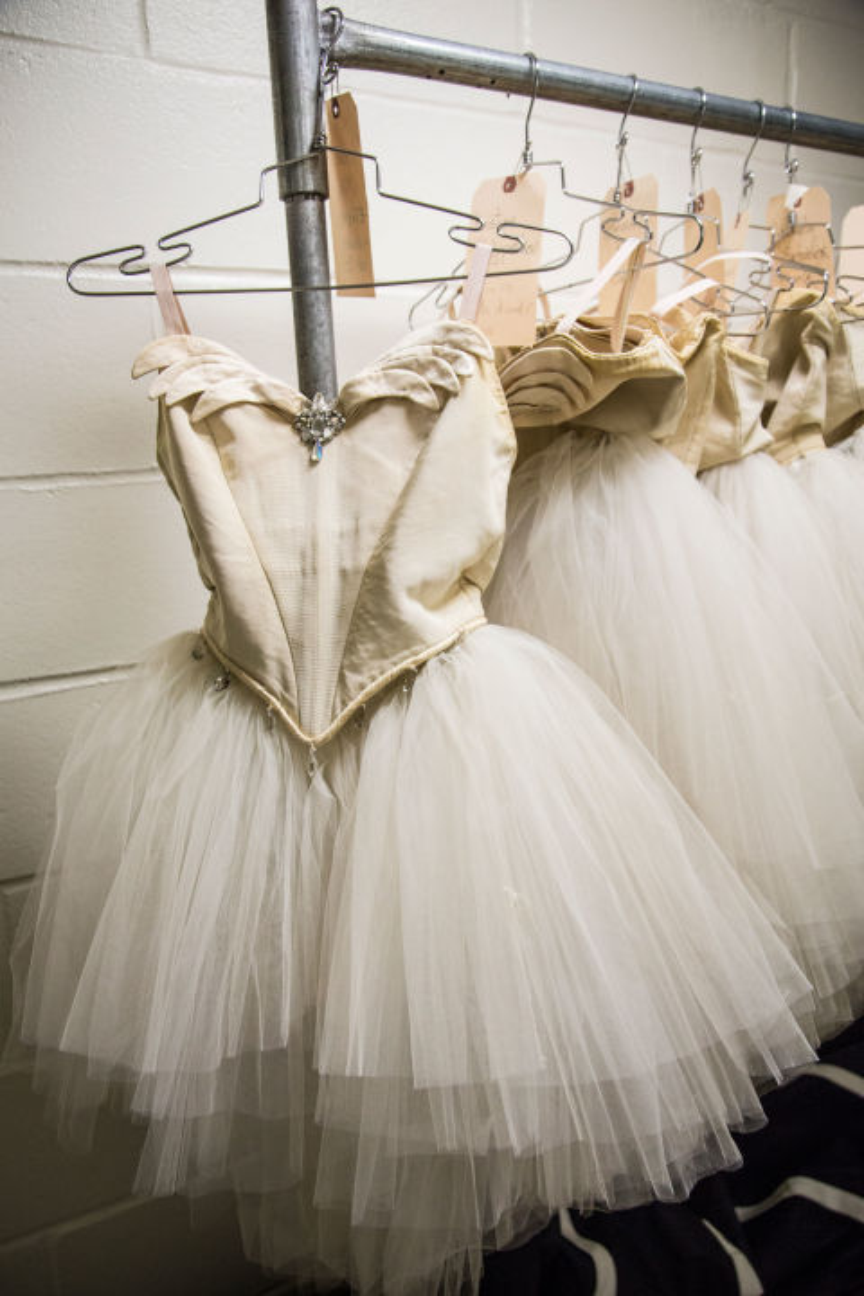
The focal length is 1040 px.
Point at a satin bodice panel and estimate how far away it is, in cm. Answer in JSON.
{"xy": [335, 517], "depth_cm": 81.8}
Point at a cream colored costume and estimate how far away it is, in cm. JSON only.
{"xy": [384, 863], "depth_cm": 73.9}
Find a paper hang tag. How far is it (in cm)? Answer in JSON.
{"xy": [348, 200], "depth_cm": 83.5}
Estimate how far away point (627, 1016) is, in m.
0.695
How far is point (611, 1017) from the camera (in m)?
0.693
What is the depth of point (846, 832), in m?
0.817
